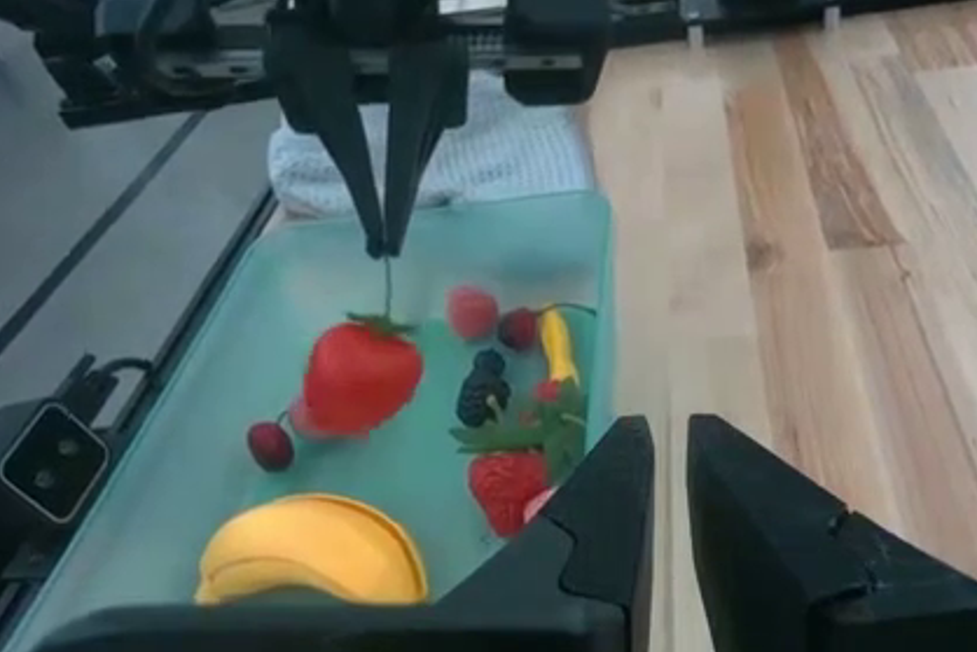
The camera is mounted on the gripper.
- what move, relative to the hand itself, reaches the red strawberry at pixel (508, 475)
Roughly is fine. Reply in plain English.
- I can touch the red strawberry at pixel (508, 475) with my fingertips by moving 2 inches left, 3 inches down and 5 inches forward.
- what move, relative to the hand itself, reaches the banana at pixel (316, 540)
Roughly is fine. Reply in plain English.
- I can touch the banana at pixel (316, 540) with my fingertips by moving 5 inches left, 5 inches down and 6 inches forward.
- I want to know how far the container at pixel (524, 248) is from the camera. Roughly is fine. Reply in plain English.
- Seen from the camera, the container at pixel (524, 248) lies at a depth of 16 inches.
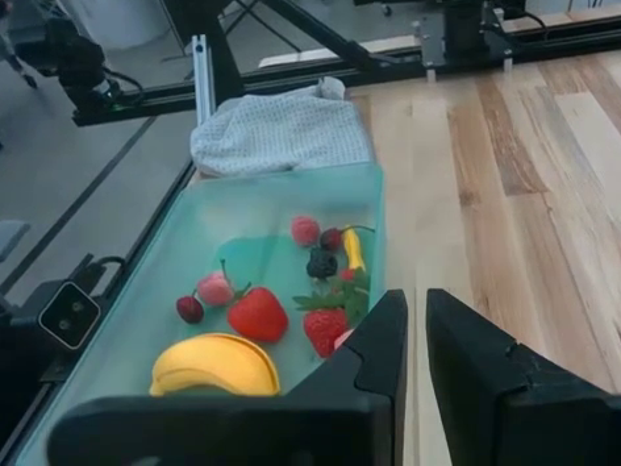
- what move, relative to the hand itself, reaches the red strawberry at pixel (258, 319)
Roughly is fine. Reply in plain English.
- I can touch the red strawberry at pixel (258, 319) with my fingertips by moving 4 inches left, 5 inches down and 7 inches forward.
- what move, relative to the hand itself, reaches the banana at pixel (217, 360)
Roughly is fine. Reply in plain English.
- I can touch the banana at pixel (217, 360) with my fingertips by moving 5 inches left, 5 inches down and 6 inches forward.
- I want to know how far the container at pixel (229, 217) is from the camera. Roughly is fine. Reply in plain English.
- Seen from the camera, the container at pixel (229, 217) lies at a depth of 16 inches.
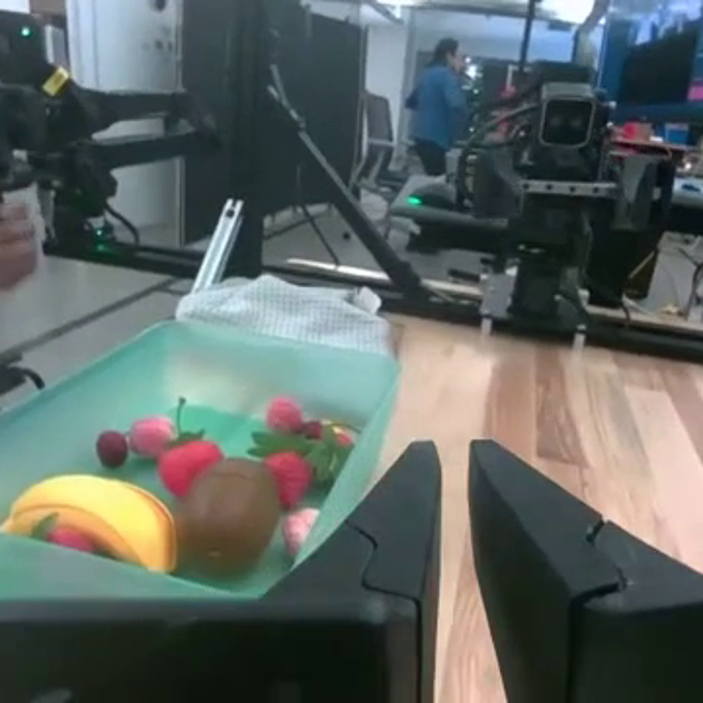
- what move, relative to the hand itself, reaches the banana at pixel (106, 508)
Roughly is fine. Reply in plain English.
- I can touch the banana at pixel (106, 508) with my fingertips by moving 6 inches left, 5 inches down and 7 inches forward.
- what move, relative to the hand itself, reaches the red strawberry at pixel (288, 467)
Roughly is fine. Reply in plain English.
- I can touch the red strawberry at pixel (288, 467) with my fingertips by moving 3 inches left, 6 inches down and 9 inches forward.
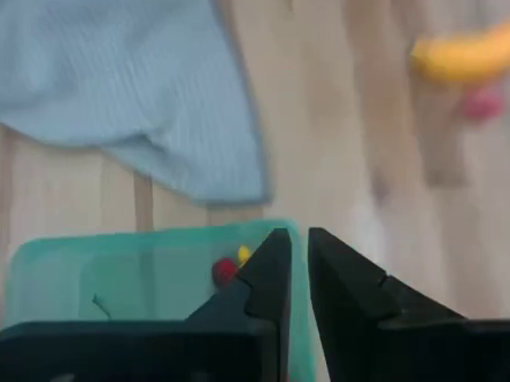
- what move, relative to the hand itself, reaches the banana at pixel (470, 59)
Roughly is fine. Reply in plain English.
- I can touch the banana at pixel (470, 59) with my fingertips by moving 6 inches right, 2 inches up and 8 inches forward.
